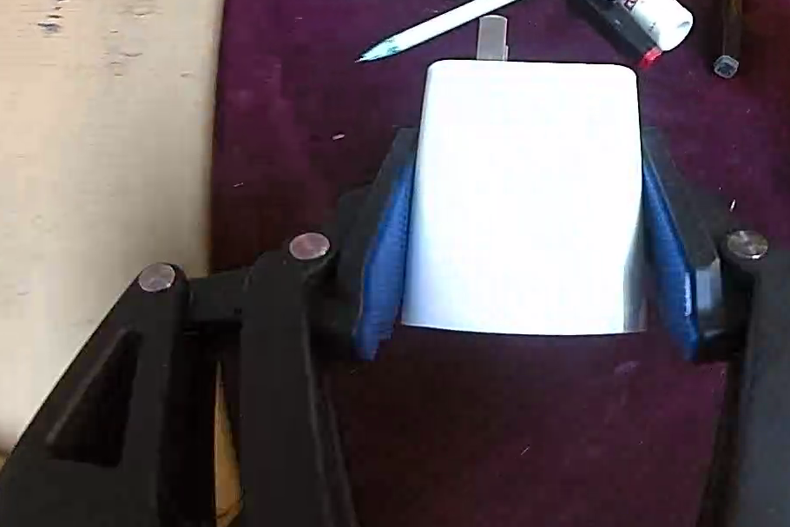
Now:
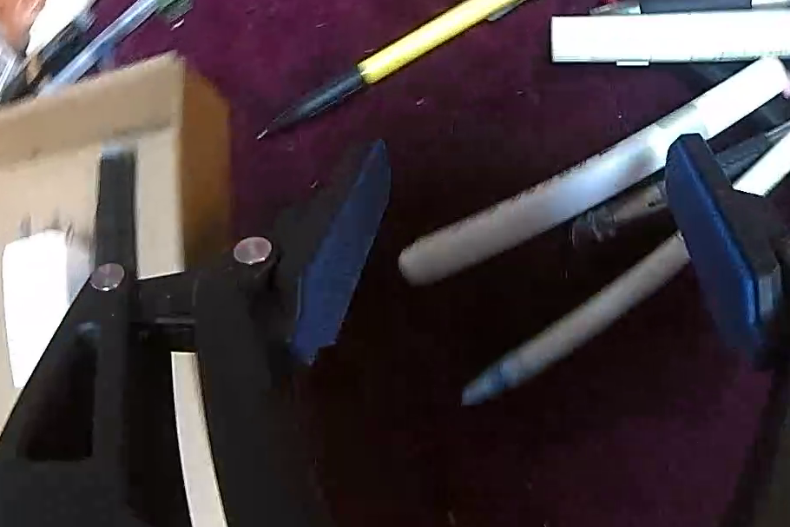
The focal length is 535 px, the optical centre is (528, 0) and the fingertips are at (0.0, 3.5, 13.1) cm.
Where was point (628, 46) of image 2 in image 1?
out of view
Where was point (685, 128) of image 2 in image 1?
out of view
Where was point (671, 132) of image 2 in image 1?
out of view
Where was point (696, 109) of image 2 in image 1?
out of view
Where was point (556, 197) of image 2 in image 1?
out of view
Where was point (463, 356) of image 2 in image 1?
[367, 35]
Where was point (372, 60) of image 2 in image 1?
out of view
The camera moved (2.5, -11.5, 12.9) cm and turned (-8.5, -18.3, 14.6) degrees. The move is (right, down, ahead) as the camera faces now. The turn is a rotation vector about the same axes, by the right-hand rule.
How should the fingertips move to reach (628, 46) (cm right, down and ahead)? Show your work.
In image 1: out of view, so can't triangulate
Depth ≈ 15.6 cm
Right of the camera = (x − centre x) × depth ÷ focal length = (628 − 528) × 15.6 ÷ 535 = 2.9 cm
Down from the camera = (y − centre y) × depth ÷ focal length = (46 − 0) × 15.6 ÷ 535 = 1.3 cm
From the fingertips = (right, down, depth) − fingertips = (2.9, 1.3, 15.6) − (0.0, 3.5, 13.1) = (2.9, -2.2, 2.5) cm
Would the fingertips close on that exact spot? no
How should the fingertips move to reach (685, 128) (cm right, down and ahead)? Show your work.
In image 1: out of view, so can't triangulate
Depth ≈ 14.3 cm
Right of the camera ≈ 4.4 cm
Down from the camera ≈ 3.6 cm
From the fingertips = (right, down, depth) − fingertips = (4.4, 3.6, 14.3) − (0.0, 3.5, 13.1) = (4.4, 0.1, 1.2) cm
Would the fingertips close on that exact spot? maybe
